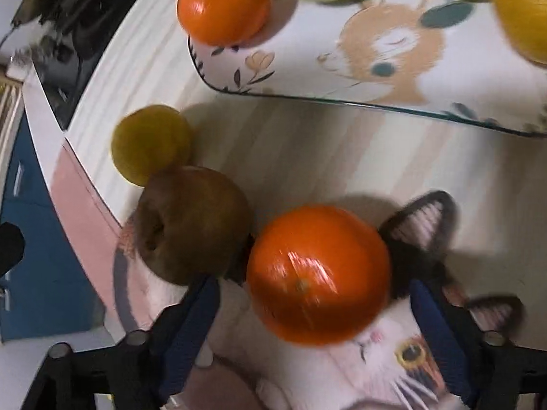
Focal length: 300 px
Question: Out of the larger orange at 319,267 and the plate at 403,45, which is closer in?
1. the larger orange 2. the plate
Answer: 1. the larger orange

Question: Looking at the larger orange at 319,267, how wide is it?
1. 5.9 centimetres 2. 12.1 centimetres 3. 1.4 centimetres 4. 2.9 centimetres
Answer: 1. 5.9 centimetres

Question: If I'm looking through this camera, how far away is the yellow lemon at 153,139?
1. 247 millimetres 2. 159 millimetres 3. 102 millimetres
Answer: 2. 159 millimetres

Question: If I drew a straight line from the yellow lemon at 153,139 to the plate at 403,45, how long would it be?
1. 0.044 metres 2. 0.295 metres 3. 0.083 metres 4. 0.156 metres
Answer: 4. 0.156 metres

